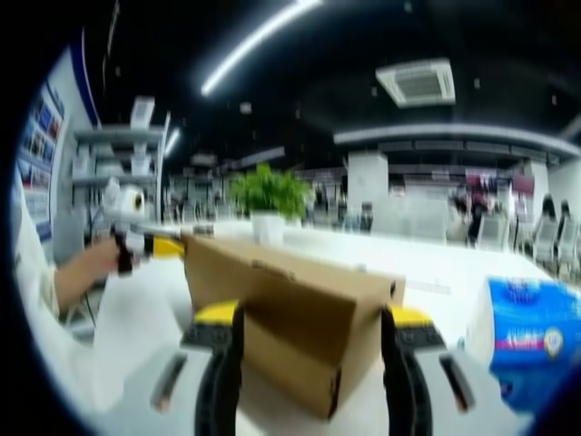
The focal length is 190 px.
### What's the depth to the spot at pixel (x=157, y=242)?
8 inches

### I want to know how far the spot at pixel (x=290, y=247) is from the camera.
29 inches

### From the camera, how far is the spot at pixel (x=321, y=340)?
4 inches

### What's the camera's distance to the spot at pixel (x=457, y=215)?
79 inches

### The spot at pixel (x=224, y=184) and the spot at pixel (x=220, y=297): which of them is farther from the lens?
The spot at pixel (x=224, y=184)

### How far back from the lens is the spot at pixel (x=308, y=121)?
133 inches

